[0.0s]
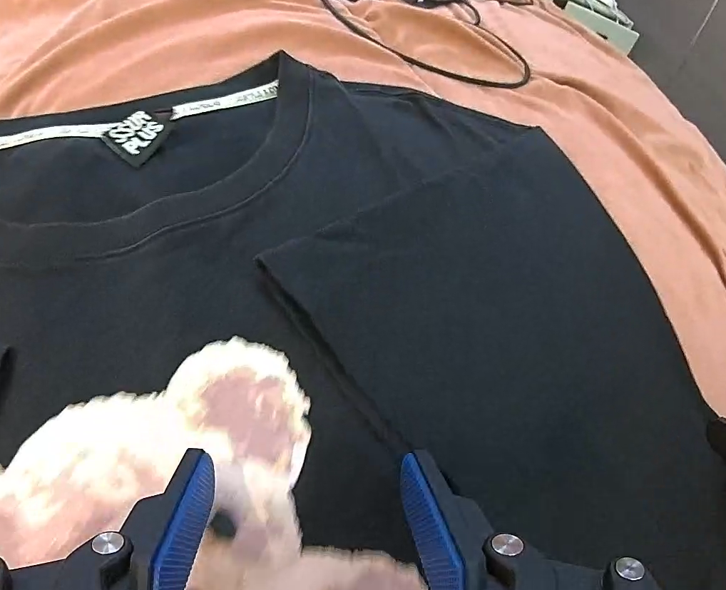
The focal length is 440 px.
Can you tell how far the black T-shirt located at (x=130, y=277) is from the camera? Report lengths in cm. 14
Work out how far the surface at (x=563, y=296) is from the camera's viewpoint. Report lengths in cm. 18
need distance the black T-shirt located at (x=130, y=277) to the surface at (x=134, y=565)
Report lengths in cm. 10
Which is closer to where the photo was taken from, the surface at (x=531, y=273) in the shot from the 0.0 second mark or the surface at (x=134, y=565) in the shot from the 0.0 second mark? surface at (x=134, y=565) in the shot from the 0.0 second mark
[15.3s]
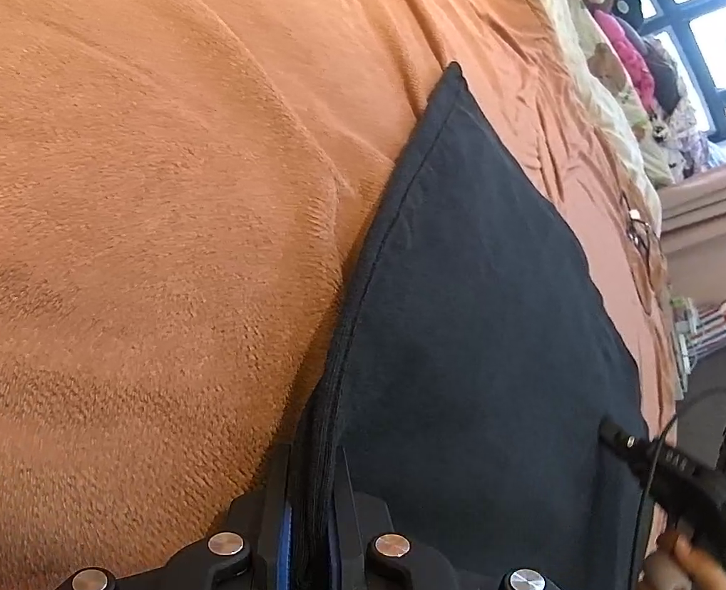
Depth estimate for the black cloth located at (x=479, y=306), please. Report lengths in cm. 22
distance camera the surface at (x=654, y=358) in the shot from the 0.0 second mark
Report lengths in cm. 17
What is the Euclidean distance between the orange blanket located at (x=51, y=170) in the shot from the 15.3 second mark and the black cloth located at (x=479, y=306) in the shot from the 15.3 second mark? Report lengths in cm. 19
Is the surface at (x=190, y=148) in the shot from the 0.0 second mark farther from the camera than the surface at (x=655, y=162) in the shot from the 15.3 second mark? no
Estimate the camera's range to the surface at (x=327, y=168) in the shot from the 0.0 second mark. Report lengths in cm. 19
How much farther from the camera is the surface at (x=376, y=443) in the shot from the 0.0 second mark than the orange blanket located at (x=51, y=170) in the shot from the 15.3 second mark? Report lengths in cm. 4
